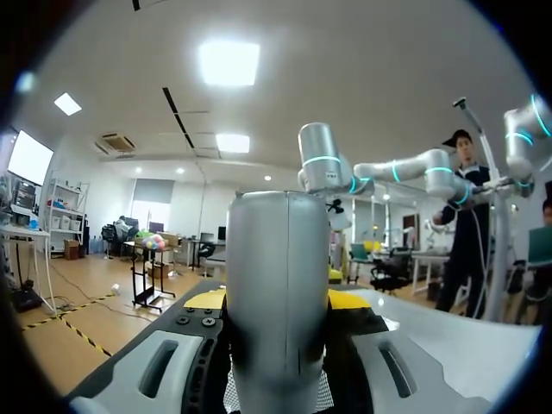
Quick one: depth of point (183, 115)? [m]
2.149
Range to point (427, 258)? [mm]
2406
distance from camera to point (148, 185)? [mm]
4249
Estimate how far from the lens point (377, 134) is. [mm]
2443
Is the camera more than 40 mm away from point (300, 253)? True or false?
true
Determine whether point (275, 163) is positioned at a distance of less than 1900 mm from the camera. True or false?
false
